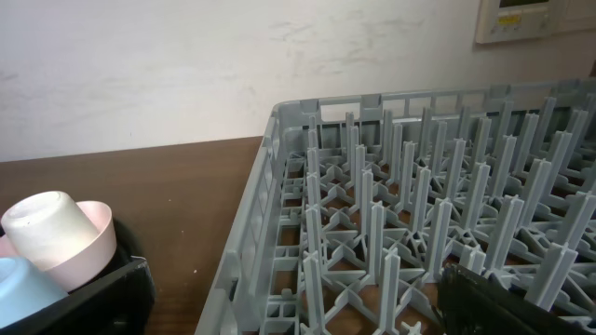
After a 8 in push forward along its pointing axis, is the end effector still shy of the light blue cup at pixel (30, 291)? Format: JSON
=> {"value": false}
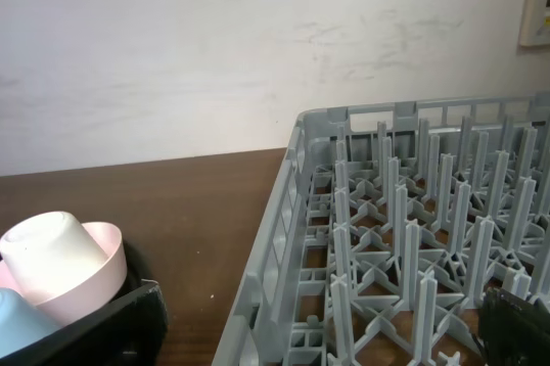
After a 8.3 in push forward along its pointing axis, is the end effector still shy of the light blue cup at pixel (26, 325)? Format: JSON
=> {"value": false}
